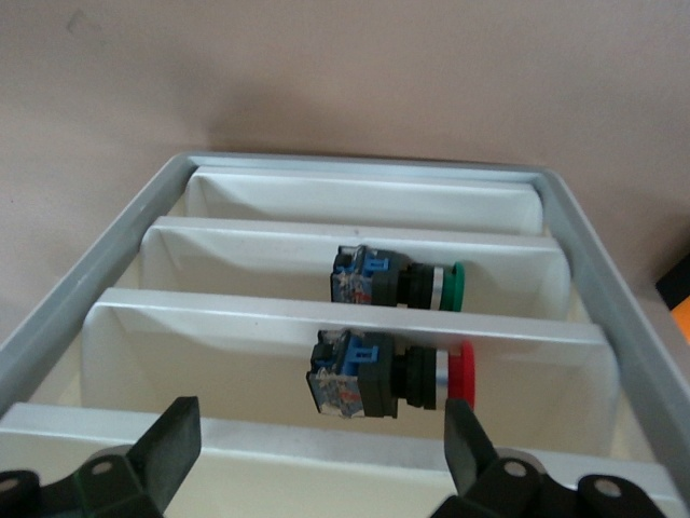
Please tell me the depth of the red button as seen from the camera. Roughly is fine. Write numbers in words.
nineteen centimetres

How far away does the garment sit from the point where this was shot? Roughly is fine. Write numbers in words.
not found

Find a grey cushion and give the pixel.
not in frame

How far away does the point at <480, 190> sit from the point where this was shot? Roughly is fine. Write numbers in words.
thirty centimetres

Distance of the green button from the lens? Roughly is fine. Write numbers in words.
twenty-four centimetres

